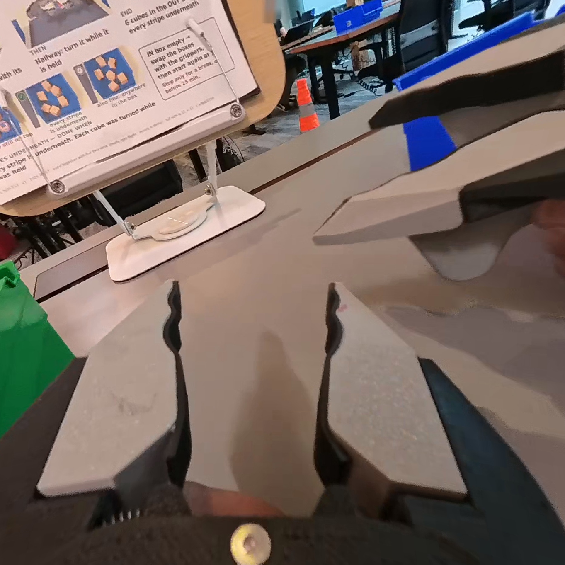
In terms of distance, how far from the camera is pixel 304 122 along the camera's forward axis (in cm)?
192.6

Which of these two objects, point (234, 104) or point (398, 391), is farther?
point (234, 104)

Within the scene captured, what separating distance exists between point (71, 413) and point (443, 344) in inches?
8.10

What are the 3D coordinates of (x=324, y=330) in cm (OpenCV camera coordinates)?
(3.0, 3.7, 24.8)

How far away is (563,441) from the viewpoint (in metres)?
0.155

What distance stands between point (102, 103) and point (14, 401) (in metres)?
0.284

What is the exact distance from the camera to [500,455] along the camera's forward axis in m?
0.068

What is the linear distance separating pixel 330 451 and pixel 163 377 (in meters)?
0.044

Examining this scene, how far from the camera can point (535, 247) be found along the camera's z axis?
0.265 meters

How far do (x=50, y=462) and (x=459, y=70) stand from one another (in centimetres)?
22.4

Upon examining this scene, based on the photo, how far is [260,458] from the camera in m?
0.178

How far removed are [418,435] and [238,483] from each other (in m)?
0.135

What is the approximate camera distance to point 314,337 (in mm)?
245

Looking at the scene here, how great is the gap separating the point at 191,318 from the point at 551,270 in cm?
27.4

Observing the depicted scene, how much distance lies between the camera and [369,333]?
0.102 metres

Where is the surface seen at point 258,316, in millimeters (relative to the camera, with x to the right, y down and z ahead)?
(-22, 31, 280)

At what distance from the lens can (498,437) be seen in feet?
0.234

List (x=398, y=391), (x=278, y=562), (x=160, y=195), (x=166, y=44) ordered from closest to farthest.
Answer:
(x=278, y=562), (x=398, y=391), (x=166, y=44), (x=160, y=195)

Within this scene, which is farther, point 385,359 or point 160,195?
point 160,195

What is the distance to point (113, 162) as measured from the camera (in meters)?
0.319

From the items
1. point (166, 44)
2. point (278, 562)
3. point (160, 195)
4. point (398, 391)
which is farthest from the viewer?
point (160, 195)

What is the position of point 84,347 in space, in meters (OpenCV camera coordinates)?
(-0.197, 0.066, 0.308)

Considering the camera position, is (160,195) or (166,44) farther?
(160,195)
